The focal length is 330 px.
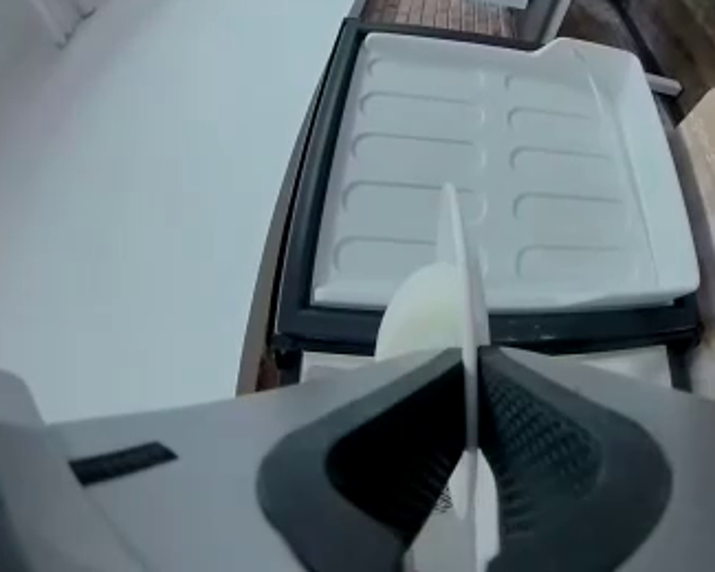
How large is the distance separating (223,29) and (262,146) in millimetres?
618

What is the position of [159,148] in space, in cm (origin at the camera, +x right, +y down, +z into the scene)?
(-56.0, -33.3, 85.6)

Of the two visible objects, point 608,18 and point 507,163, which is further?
point 608,18

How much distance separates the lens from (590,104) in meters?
0.316

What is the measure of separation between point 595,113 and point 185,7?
5.127ft

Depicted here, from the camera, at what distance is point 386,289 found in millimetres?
317

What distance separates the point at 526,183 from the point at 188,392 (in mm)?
707

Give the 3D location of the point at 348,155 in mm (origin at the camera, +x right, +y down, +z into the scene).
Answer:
(-14, -139, 350)

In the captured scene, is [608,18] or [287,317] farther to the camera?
[608,18]

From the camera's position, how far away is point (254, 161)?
812 mm

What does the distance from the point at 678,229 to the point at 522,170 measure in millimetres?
193

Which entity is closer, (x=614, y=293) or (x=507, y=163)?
(x=614, y=293)

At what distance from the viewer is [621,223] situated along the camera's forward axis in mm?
300

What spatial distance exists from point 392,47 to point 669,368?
55.6 centimetres

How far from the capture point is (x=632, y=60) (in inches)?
10.40

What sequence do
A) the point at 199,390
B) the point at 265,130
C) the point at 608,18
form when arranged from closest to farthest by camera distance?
the point at 199,390 → the point at 265,130 → the point at 608,18

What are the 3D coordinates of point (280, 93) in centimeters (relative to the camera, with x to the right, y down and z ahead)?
(-24.8, -52.5, 87.2)

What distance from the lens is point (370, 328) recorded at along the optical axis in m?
0.308

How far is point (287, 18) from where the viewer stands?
98.6 centimetres

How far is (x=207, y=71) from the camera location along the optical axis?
931 millimetres

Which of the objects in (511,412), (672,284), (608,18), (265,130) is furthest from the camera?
(608,18)

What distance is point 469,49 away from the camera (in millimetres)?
337

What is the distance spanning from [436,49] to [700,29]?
1558 mm
